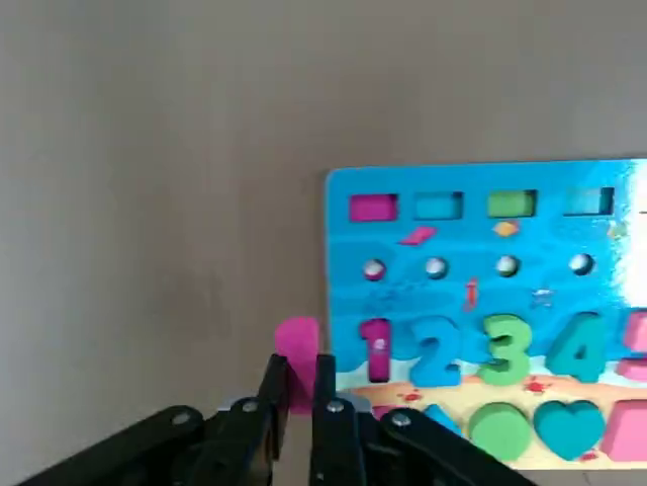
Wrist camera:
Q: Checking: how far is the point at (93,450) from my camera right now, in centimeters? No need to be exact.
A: Approximately 9 cm.
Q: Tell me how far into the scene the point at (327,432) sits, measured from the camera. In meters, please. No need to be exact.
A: Approximately 0.10 m.
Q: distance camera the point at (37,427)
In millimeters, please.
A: Approximately 237 mm.
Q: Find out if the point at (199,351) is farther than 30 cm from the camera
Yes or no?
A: No.
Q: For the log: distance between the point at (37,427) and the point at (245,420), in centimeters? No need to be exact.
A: Approximately 21 cm.
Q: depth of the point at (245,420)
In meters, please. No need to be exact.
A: Approximately 0.10 m.
